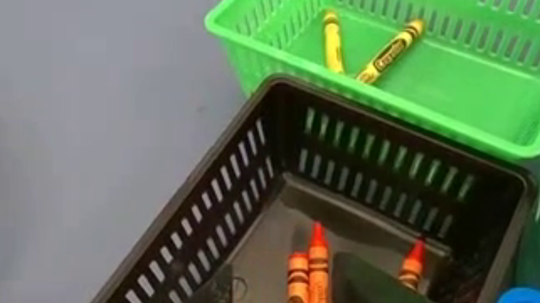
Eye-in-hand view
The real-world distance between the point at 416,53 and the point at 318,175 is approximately 0.102 metres.
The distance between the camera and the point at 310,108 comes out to 0.236 metres.
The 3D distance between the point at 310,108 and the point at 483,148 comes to 0.070 metres.
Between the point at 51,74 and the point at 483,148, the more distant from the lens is the point at 51,74.
